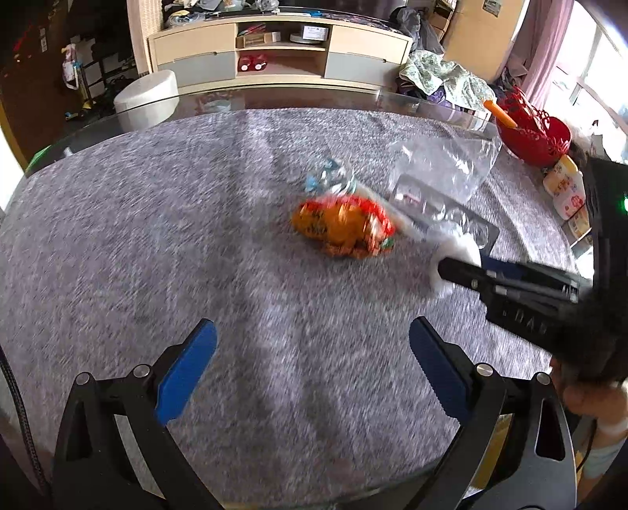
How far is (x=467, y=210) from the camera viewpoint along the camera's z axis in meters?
0.18

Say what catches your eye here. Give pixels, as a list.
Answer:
- red basket (533, 137)

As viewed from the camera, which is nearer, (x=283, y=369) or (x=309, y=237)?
(x=283, y=369)

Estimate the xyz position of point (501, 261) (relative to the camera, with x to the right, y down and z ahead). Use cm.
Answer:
(15.2, 0.7, 15.4)

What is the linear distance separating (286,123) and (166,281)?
0.22 metres

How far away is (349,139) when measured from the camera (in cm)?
26.2

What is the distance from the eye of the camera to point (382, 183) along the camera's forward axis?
0.23m

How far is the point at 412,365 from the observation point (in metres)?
0.14

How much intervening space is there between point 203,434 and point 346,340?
112mm

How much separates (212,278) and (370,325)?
4.41 inches

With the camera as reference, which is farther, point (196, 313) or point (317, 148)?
point (317, 148)

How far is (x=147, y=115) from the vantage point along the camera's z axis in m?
0.27

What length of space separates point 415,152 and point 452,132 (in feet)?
0.86

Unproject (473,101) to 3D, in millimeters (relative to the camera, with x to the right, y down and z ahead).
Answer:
(1040, -993, 1096)

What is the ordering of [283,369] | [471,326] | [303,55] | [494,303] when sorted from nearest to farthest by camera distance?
1. [494,303]
2. [283,369]
3. [471,326]
4. [303,55]

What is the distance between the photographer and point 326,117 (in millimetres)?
281

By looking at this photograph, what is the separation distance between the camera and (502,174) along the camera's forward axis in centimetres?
29.9

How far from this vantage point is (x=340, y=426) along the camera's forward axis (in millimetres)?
117
